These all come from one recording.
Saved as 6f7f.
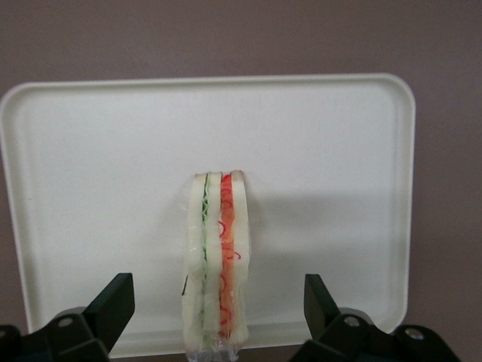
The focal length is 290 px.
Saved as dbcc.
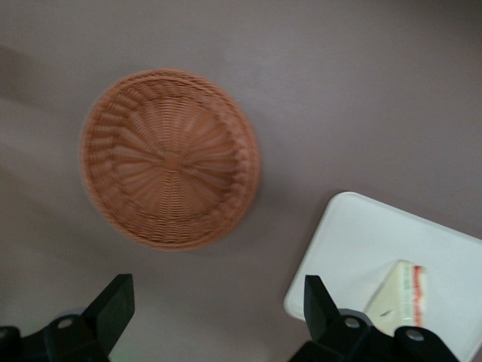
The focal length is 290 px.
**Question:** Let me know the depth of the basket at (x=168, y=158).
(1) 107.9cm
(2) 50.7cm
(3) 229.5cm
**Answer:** (2) 50.7cm

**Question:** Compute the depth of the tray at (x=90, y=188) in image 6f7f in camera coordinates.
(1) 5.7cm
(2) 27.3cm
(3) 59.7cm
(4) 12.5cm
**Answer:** (2) 27.3cm

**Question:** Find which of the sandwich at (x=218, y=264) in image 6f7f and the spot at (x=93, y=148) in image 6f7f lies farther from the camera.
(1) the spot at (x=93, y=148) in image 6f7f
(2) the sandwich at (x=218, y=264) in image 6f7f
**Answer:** (1) the spot at (x=93, y=148) in image 6f7f

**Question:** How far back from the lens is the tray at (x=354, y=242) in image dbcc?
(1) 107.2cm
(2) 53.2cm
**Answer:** (2) 53.2cm

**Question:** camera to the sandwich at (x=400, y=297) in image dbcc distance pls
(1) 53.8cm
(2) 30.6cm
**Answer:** (1) 53.8cm

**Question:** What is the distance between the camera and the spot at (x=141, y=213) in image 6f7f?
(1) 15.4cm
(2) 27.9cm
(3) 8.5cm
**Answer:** (2) 27.9cm

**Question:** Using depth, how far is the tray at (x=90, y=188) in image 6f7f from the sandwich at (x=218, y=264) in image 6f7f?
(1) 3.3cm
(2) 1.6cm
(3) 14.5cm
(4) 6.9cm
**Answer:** (3) 14.5cm

